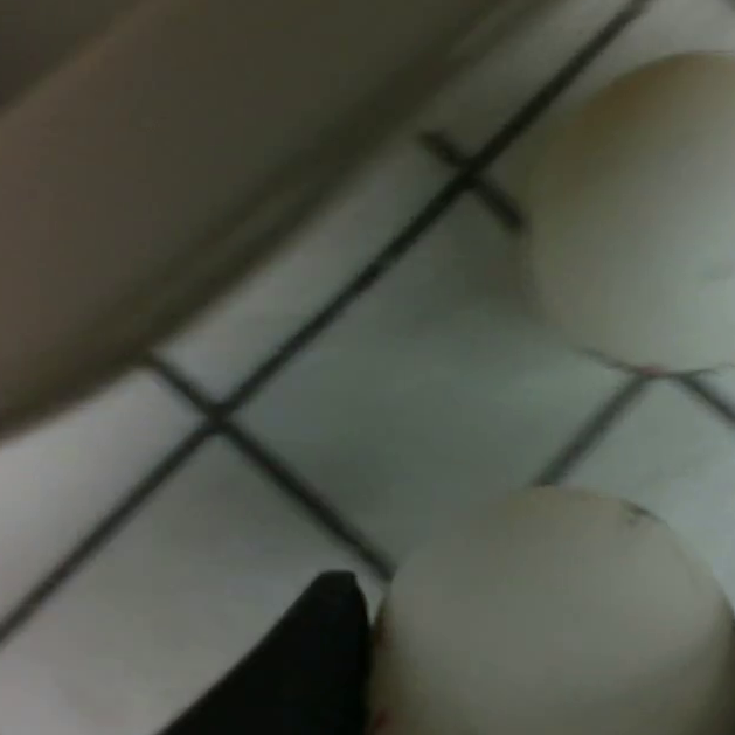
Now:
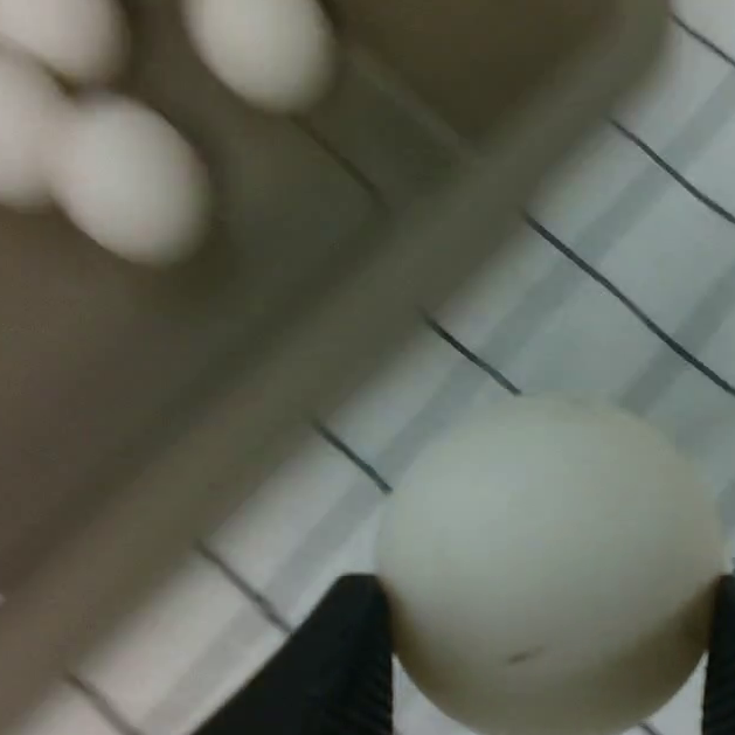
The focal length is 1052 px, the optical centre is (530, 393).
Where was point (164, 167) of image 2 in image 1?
out of view
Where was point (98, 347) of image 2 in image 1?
out of view
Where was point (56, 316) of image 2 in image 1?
out of view
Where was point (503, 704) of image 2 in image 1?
moved
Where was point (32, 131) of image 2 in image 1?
out of view
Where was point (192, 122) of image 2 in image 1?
out of view
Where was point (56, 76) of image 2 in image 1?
out of view
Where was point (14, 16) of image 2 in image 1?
out of view
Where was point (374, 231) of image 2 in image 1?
out of view
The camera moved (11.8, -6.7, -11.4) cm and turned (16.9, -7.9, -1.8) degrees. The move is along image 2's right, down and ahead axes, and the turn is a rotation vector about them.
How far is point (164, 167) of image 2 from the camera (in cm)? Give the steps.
Match in image 1: out of view, so can't triangulate
Depth by eye ≈ 29.5 cm
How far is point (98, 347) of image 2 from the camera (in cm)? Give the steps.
Match in image 1: out of view, so can't triangulate
Depth by eye ≈ 31.4 cm
